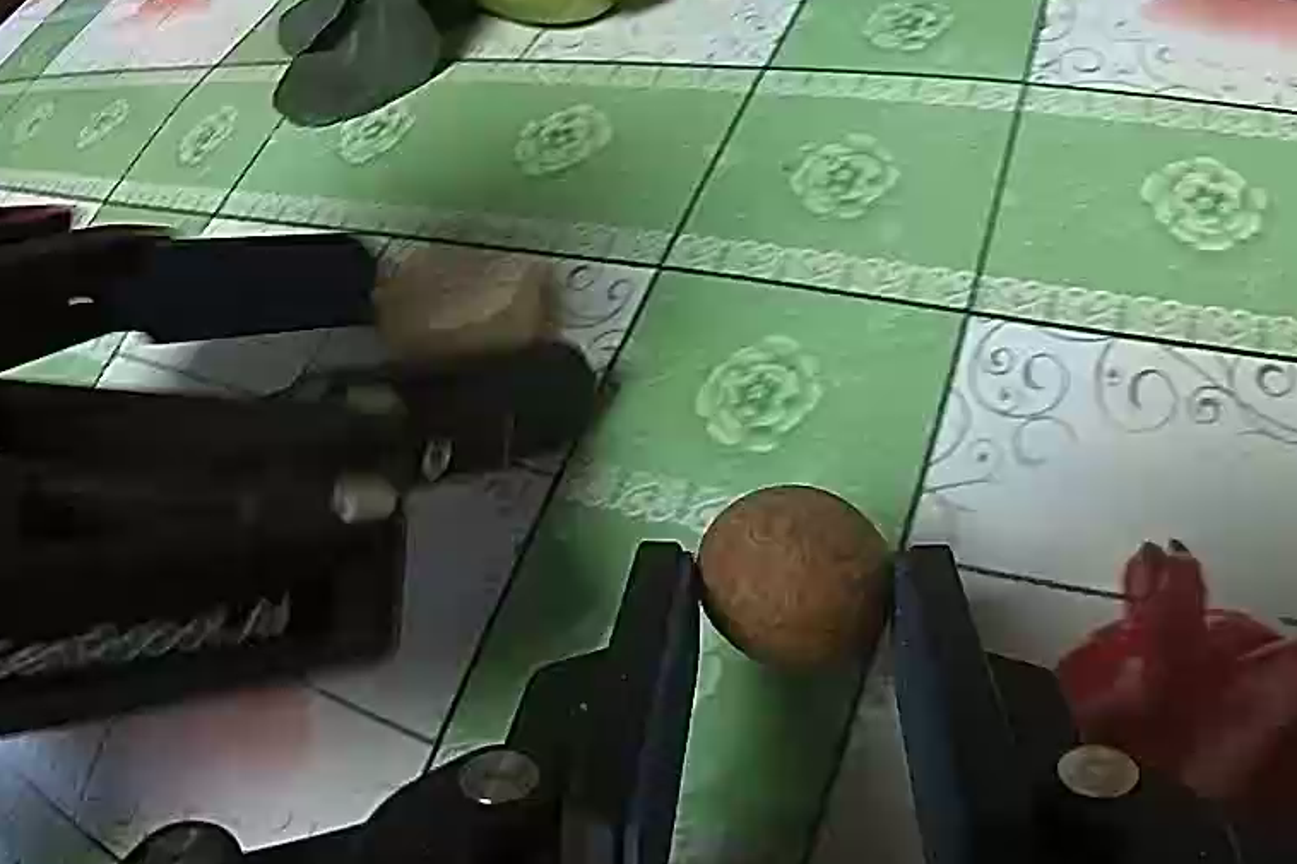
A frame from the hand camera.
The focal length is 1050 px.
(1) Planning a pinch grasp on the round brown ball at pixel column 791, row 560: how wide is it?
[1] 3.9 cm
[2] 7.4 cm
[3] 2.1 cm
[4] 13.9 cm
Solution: 3
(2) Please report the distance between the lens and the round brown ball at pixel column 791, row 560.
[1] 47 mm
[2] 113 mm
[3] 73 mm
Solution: 2
